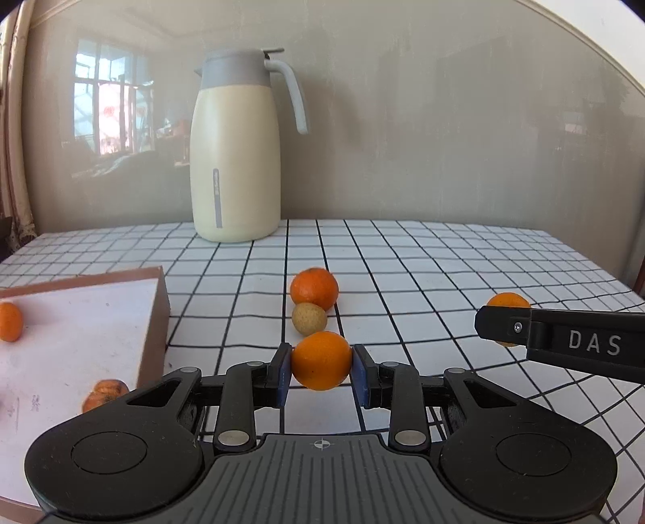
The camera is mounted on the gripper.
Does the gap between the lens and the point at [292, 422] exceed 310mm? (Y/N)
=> N
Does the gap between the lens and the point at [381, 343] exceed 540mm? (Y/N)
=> N
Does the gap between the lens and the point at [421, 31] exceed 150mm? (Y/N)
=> Y
